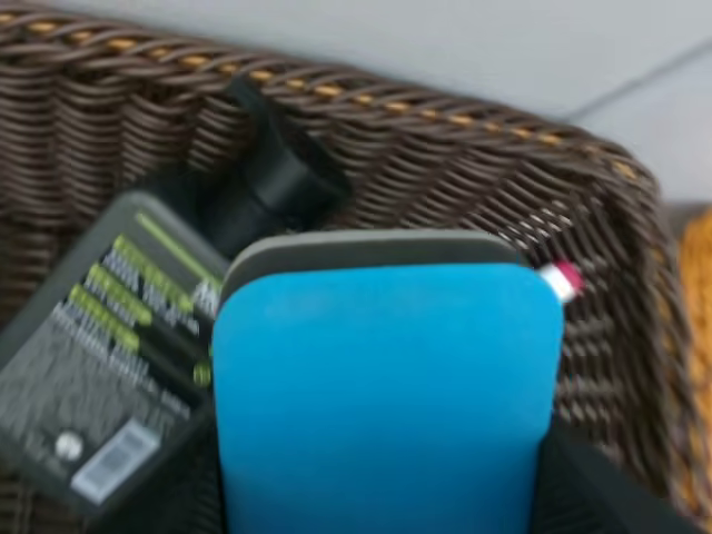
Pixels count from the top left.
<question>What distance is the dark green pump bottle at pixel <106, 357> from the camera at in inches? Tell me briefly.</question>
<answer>Depth: 7.3 inches.</answer>
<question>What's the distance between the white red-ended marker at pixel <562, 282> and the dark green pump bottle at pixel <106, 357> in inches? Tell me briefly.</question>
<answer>Roughly 6.5 inches in a straight line.</answer>
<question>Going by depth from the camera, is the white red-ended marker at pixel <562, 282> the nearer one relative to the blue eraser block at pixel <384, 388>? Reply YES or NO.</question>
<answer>NO.</answer>
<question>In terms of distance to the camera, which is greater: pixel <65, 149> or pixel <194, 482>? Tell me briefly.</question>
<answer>It's pixel <65, 149>.</answer>
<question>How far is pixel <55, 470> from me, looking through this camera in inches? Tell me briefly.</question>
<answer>It's roughly 7.6 inches from the lens.</answer>
